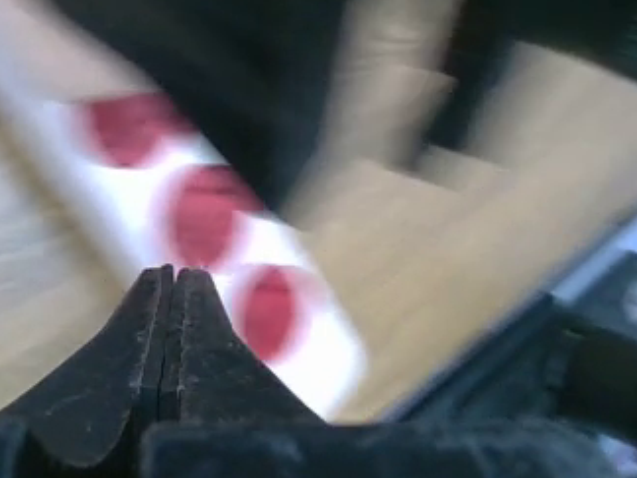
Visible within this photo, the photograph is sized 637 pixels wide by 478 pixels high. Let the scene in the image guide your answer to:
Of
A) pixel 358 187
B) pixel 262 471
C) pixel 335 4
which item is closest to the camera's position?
pixel 262 471

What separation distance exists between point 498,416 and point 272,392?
16.50 inches

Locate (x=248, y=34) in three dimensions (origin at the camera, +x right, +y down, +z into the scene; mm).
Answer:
(-12, -34, 125)

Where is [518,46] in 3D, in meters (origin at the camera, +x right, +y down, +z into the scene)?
(0.029, -0.029, 0.118)

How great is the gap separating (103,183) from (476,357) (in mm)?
293

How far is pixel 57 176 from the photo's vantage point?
0.265 m

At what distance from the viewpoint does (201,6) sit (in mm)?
128

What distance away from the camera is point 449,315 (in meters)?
0.443

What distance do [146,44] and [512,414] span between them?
1.326 ft

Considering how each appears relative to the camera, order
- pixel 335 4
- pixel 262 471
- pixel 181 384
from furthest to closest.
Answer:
pixel 335 4 → pixel 181 384 → pixel 262 471

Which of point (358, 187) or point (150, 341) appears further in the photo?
point (358, 187)

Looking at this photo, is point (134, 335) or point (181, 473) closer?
point (181, 473)

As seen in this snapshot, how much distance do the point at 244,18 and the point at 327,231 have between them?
0.245m

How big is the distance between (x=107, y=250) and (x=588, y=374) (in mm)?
325

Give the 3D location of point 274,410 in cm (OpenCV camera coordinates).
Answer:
(-0.5, 1.8, 8.2)

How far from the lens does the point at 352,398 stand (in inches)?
15.84

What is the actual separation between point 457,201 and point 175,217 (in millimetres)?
219

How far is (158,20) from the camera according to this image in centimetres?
13.7

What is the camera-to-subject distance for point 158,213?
242 millimetres

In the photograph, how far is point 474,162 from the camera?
43.2cm

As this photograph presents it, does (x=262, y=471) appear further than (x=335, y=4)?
No

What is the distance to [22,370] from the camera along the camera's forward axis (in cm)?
27.4

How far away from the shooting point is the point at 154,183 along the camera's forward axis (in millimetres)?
236
